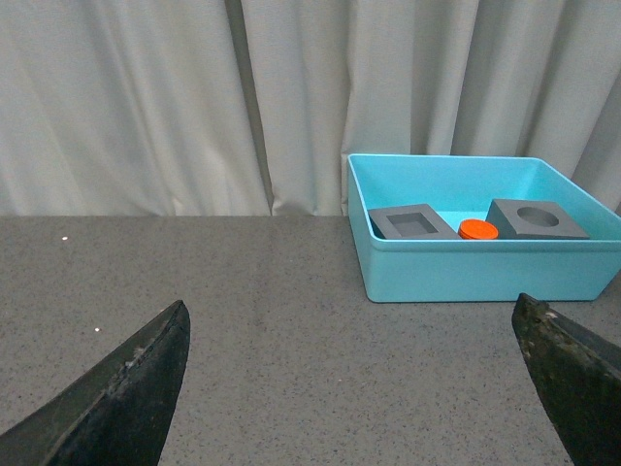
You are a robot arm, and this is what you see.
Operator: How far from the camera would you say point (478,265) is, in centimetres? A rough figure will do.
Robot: 45 cm
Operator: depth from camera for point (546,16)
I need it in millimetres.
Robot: 502 mm
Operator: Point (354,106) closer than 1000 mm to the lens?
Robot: yes
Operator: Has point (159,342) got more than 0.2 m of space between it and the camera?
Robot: no
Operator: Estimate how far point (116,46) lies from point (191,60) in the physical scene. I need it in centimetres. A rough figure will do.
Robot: 10 cm
